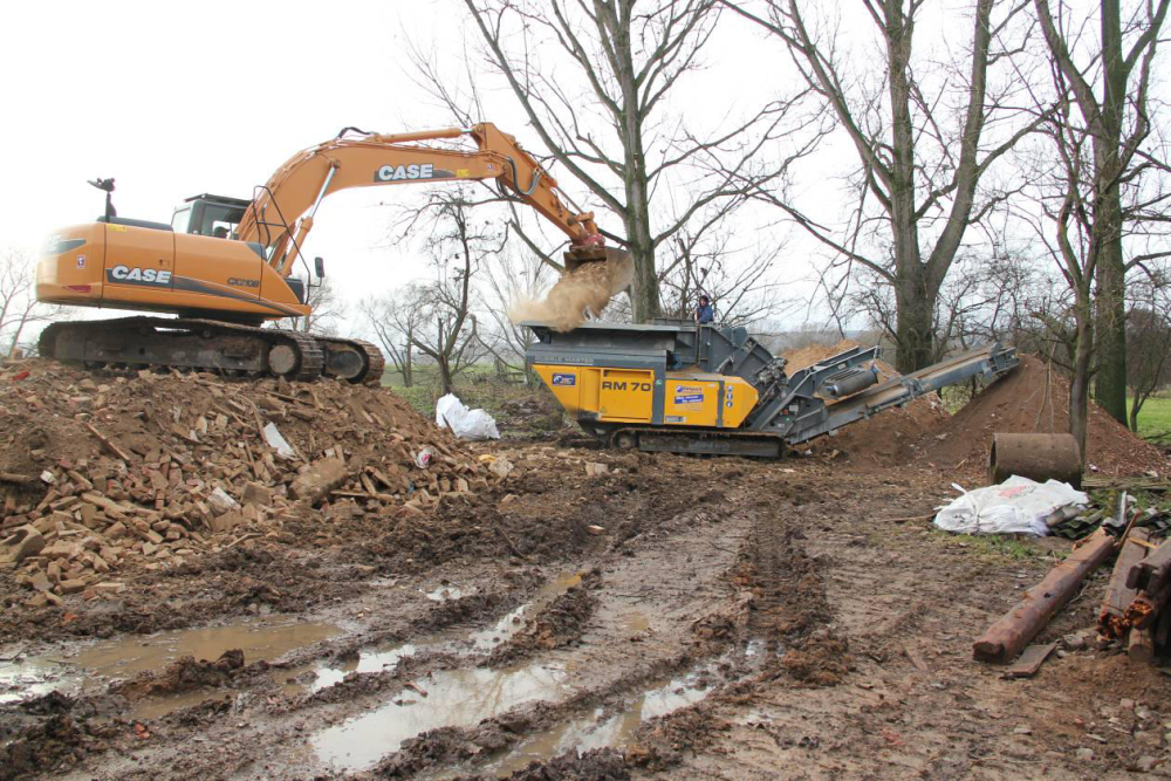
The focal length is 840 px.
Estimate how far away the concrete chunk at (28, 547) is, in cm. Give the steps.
Edge pixels: (31, 525), (16, 563)
True size ~ 28.5 cm
Apparent size = sqrt((31 - 16)**2 + (563 - 525)**2) = 41 px
Distance = focal length * true size / apparent size = 840 * 28.5 / 41 = 583.9 cm
